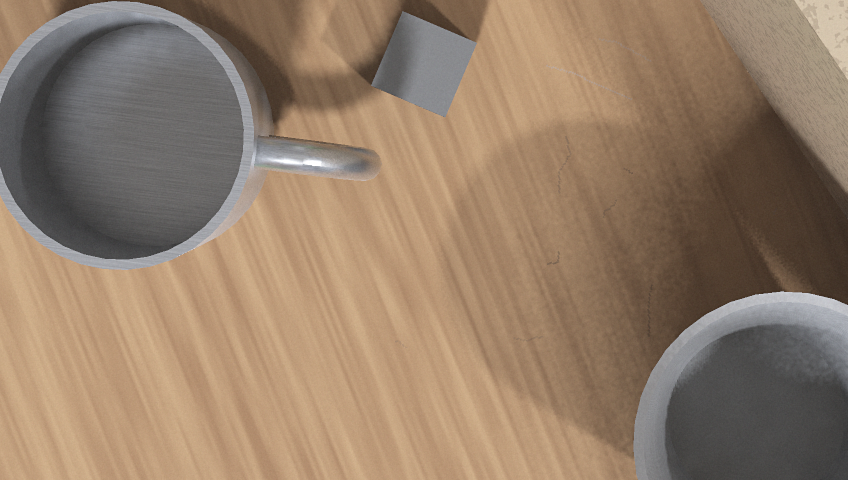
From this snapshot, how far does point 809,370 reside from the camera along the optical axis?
1032mm

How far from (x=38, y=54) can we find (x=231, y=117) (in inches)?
3.94

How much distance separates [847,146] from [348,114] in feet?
0.636

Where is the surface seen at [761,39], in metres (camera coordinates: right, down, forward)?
(0.100, -0.059, 0.938)

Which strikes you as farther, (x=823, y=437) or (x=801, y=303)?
(x=823, y=437)

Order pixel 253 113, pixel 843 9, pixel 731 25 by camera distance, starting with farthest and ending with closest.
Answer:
pixel 731 25, pixel 253 113, pixel 843 9

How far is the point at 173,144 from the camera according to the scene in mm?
1030

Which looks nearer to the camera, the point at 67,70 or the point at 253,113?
the point at 253,113

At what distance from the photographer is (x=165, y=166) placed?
1030 mm

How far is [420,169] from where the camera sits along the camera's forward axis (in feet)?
3.393

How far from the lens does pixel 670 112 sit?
1.033m

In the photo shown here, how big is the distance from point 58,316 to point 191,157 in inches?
2.68

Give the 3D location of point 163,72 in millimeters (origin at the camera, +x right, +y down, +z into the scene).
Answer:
(-84, -54, 1029)

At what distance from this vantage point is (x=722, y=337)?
1032 mm

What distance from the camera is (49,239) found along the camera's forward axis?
0.923 meters

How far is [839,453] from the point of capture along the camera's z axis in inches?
40.59

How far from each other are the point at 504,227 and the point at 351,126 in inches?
2.35
